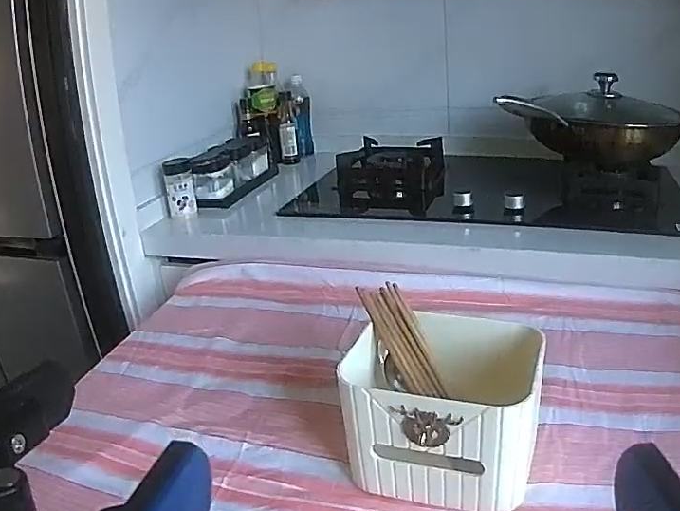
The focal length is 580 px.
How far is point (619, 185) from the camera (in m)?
1.005
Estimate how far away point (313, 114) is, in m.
1.436
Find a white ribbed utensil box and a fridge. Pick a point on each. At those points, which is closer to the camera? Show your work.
White ribbed utensil box: at (438, 451), depth ≈ 46.0 cm
Fridge: at (17, 328), depth ≈ 116.0 cm
Compare the depths: 46.0 < 116.0
Closer: white ribbed utensil box
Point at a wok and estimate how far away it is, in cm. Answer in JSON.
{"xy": [612, 130], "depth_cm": 92.3}
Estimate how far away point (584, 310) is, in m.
0.785
